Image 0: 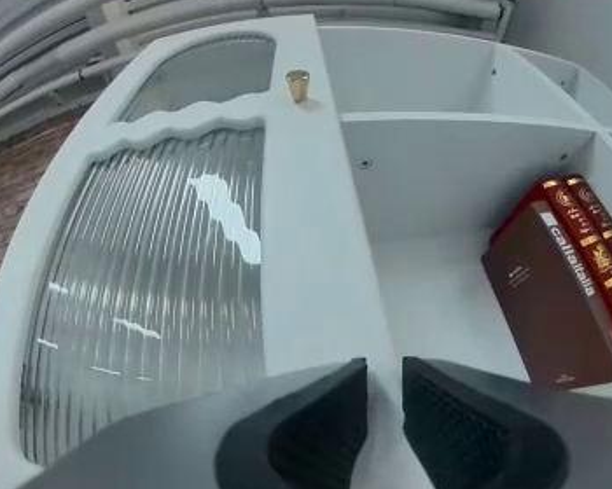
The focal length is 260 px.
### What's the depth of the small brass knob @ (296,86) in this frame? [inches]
I'd say 8.0 inches.

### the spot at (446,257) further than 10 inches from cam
yes

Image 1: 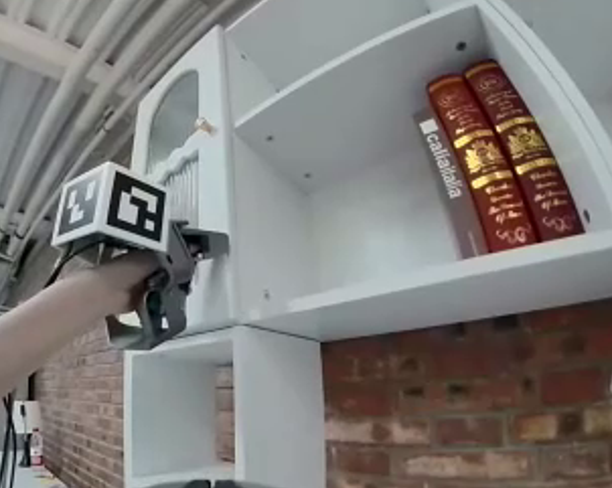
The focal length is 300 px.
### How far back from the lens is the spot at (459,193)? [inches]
14.9 inches from the camera.

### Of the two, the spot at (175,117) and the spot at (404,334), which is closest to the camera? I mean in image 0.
That's the spot at (175,117).

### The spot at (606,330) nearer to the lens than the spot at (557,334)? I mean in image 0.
yes

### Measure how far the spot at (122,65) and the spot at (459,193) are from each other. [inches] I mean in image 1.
It comes to 57.1 inches.

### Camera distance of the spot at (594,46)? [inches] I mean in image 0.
It's roughly 17.0 inches from the lens.

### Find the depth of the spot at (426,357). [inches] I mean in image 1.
I'd say 20.8 inches.

